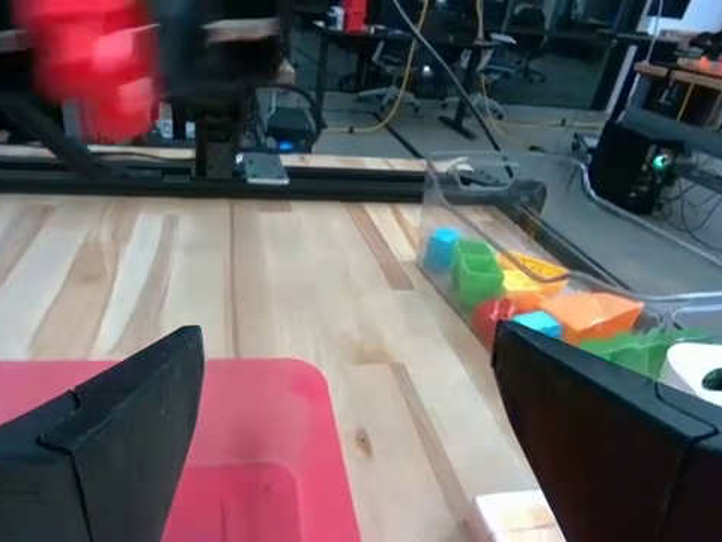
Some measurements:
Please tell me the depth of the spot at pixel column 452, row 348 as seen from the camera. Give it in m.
0.389

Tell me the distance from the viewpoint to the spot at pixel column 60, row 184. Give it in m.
0.521

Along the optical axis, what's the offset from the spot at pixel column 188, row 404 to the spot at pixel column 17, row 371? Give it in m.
0.123

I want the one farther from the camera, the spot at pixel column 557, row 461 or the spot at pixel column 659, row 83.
spot at pixel column 659, row 83

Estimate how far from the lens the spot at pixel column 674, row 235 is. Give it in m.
2.964

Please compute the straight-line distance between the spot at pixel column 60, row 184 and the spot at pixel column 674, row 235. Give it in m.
3.234

